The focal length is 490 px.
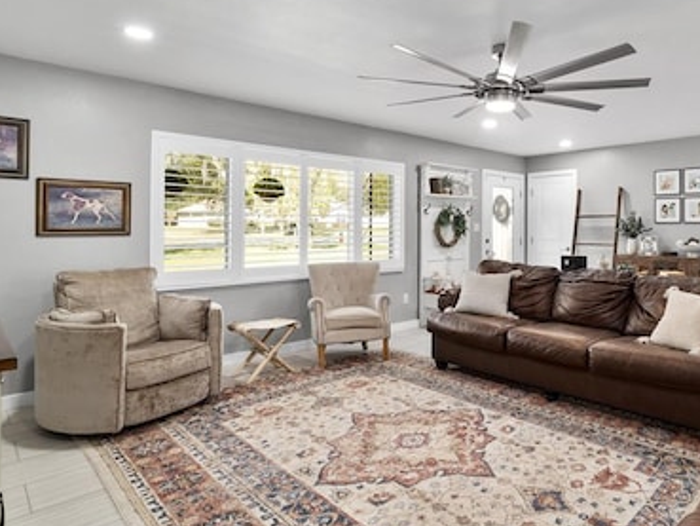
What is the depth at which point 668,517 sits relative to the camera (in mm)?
2050

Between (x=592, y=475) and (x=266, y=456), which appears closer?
(x=592, y=475)

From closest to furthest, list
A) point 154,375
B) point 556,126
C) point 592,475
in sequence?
point 592,475, point 154,375, point 556,126

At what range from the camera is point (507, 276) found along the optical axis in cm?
452

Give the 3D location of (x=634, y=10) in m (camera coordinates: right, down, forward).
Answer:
(1.61, -1.43, 2.39)

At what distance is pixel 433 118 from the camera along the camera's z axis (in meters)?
5.29

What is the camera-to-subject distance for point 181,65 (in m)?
3.99

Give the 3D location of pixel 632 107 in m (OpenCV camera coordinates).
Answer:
(2.86, -1.57, 4.36)

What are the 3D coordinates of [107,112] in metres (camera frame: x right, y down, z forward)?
(-1.91, -1.25, 4.39)

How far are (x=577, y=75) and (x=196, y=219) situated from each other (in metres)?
3.61

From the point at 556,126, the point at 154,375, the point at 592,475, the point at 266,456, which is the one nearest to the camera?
the point at 592,475

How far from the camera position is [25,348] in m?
4.21

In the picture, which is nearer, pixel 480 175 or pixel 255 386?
pixel 255 386

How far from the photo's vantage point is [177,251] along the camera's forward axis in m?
4.79

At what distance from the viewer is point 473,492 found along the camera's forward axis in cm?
242

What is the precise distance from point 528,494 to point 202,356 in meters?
2.44

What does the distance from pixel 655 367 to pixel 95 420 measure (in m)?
3.49

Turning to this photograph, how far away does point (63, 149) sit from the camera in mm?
4261

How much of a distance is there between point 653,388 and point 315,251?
11.9ft

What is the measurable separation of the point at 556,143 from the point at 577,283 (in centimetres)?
323

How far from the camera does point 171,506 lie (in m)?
2.61

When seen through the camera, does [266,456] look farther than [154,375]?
No

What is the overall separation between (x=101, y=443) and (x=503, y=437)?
2446mm
